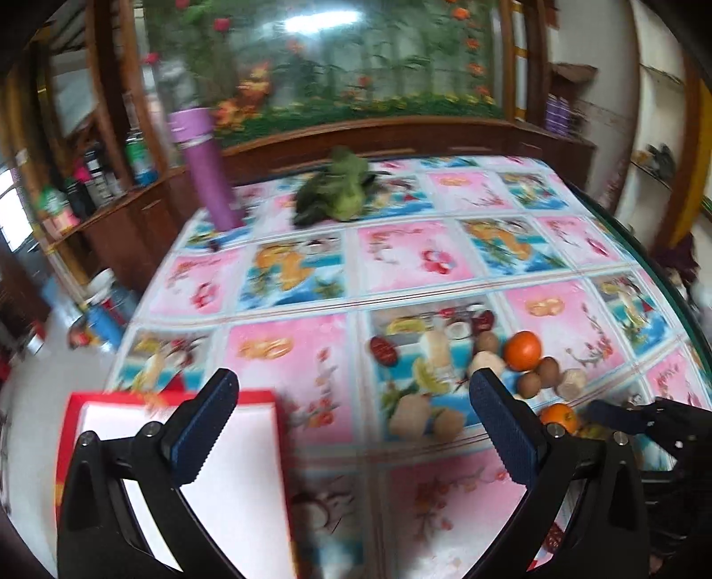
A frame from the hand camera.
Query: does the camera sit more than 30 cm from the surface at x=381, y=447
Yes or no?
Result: no
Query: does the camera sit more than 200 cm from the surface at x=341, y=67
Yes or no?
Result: no
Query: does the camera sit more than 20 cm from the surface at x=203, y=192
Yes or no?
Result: yes
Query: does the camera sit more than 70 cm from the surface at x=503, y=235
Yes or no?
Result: no
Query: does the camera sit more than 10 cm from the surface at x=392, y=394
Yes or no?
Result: yes
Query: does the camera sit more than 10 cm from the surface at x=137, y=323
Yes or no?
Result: yes
